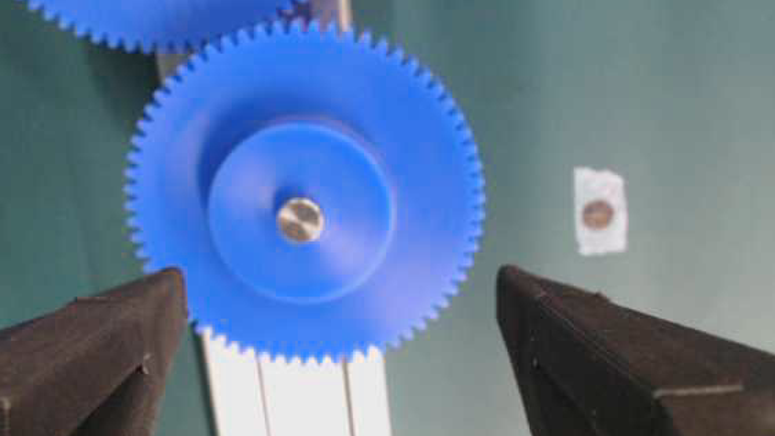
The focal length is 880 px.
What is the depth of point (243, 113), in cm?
23.8
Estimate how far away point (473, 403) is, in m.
0.346
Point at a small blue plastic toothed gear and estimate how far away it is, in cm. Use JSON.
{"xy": [323, 129], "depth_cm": 23.1}
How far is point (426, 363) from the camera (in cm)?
34.0
